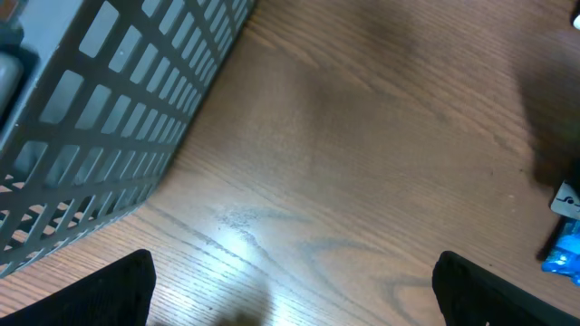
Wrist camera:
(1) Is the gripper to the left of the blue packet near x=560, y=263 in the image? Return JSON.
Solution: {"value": true}
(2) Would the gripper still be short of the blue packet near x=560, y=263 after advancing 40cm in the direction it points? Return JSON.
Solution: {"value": false}
